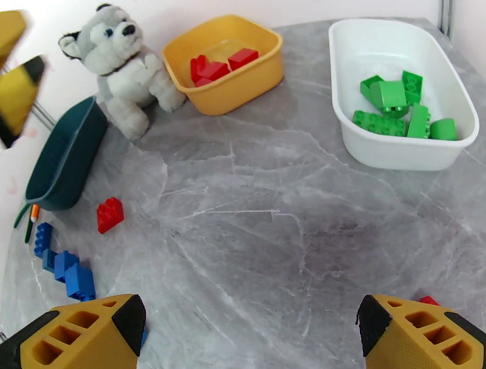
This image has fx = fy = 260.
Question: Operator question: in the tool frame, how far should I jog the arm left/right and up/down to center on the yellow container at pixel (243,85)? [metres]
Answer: left 0.009 m, then up 0.057 m

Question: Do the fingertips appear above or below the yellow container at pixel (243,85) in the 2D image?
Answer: below

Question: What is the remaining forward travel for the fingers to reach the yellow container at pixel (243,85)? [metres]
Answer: about 0.281 m

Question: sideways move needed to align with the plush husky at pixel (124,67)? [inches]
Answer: left 7.4 in

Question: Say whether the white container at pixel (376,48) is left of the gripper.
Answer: nope

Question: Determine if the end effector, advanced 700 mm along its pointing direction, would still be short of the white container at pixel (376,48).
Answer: nope

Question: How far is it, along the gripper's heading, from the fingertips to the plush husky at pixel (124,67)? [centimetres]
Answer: about 30.7 cm

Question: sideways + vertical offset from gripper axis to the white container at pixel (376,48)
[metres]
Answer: right 0.198 m, then up 0.130 m

